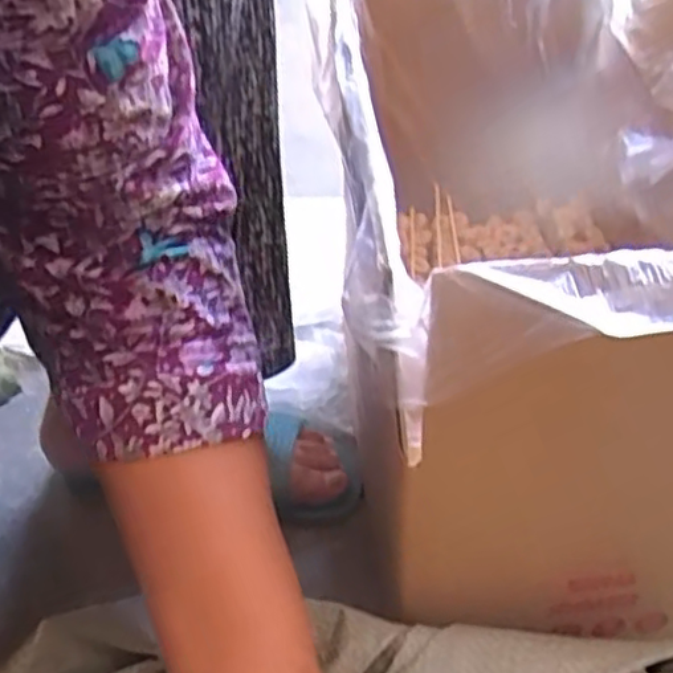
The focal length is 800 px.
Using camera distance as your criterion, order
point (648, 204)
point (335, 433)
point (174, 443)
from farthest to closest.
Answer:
1. point (335, 433)
2. point (648, 204)
3. point (174, 443)

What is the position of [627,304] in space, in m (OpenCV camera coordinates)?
(0.086, -0.008, 0.242)

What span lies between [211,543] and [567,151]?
42.2cm

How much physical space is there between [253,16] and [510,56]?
0.19 meters

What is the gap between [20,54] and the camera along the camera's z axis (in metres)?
0.27

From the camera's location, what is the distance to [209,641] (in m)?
0.29

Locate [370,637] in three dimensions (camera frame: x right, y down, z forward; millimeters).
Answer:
(15, 142, 358)

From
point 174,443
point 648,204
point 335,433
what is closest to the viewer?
point 174,443

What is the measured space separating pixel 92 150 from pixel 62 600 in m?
0.39

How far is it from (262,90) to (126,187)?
20.2 centimetres

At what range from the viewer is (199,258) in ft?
1.09

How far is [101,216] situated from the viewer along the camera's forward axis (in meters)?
0.31

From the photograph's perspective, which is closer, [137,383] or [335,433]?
[137,383]

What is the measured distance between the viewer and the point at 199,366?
1.044 feet

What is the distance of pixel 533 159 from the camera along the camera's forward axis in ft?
2.07

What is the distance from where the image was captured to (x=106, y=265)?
0.33m

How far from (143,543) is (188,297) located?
99 mm

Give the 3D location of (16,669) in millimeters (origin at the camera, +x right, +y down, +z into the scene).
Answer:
(-168, 175, 403)

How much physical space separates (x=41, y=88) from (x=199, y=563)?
171 mm

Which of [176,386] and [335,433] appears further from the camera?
[335,433]

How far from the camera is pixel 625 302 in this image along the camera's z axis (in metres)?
0.24

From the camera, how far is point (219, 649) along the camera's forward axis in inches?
11.40

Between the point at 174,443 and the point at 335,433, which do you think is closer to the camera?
the point at 174,443
